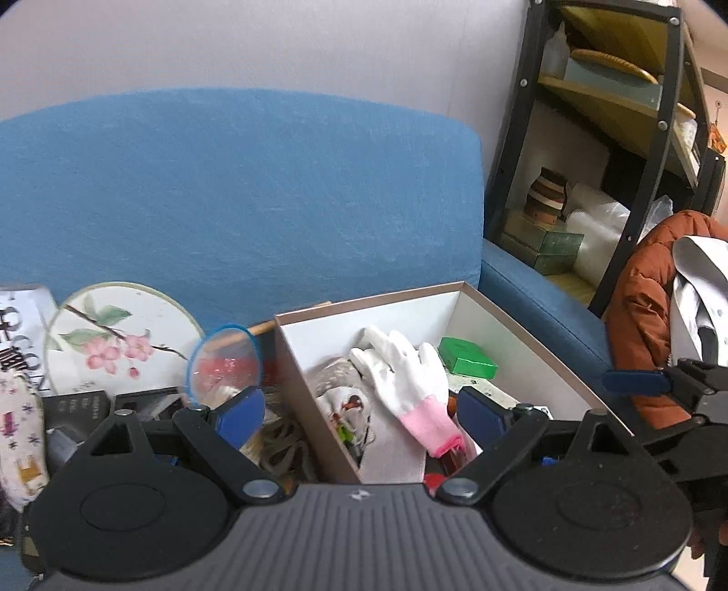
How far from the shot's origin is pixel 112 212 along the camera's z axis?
0.805 feet

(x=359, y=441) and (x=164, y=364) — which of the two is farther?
(x=164, y=364)

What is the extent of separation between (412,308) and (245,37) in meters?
0.397

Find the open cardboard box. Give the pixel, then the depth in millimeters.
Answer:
(537, 345), 355 millimeters

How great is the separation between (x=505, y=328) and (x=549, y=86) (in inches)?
17.94

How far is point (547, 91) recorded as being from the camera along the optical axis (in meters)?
0.475

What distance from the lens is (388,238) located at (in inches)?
15.86

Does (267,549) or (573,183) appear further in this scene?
(573,183)

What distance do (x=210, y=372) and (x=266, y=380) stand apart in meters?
0.070

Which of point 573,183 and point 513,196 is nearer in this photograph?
point 513,196

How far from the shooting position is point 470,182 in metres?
0.444

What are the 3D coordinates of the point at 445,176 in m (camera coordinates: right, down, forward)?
(0.117, -0.177, 0.421)

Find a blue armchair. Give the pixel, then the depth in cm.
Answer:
(227, 204), 30.3 cm

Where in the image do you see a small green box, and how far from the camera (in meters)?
(466,357), 0.383 meters

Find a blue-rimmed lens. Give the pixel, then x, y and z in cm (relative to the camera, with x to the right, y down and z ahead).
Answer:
(225, 364), at (-14.1, 6.0, 33.4)

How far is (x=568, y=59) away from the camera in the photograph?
389 millimetres

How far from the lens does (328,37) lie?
325 mm

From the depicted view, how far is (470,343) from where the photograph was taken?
431 millimetres

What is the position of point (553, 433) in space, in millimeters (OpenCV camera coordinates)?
(56, 36, 80)

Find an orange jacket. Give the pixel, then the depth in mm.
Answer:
(646, 309), 295 mm

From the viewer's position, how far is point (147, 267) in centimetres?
27.7

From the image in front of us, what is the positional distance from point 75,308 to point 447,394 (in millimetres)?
391

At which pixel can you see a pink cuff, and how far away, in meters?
[429,424], 0.285 meters
